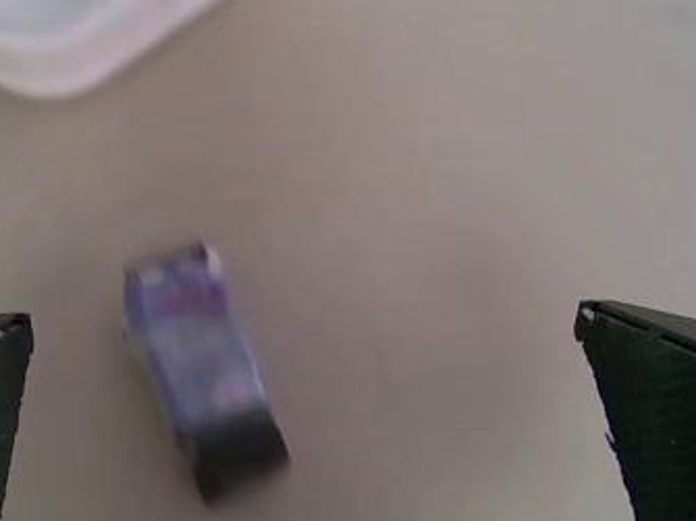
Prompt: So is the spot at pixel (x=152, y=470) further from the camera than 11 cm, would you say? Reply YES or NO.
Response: YES

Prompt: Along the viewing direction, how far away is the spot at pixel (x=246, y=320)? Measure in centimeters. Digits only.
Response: 15.8

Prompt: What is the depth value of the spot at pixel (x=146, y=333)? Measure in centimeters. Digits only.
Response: 14.7

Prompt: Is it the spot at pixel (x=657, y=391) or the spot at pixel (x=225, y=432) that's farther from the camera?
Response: spot at pixel (x=225, y=432)

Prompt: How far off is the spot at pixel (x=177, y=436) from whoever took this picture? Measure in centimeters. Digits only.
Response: 14.3

